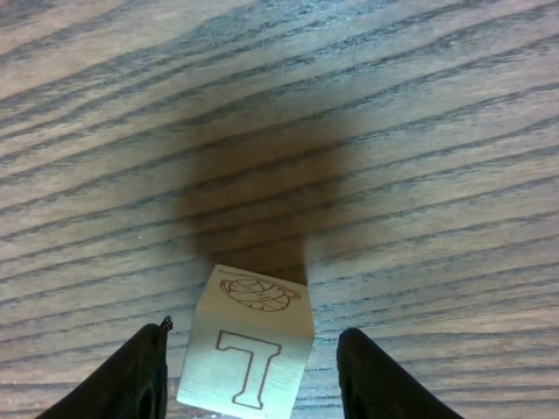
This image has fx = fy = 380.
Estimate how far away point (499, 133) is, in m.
0.107
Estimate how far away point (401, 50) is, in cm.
10.4
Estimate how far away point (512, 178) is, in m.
0.109
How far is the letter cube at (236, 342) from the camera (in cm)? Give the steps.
Physical span ~ 2.9 cm
Edges: (191, 332), (307, 359)
Span in pixels = sqrt((307 - 191)**2 + (359 - 332)**2) = 119 px
Distance = focal length * physical span / span in pixels = 380 * 2.9 / 119 = 9.3 cm
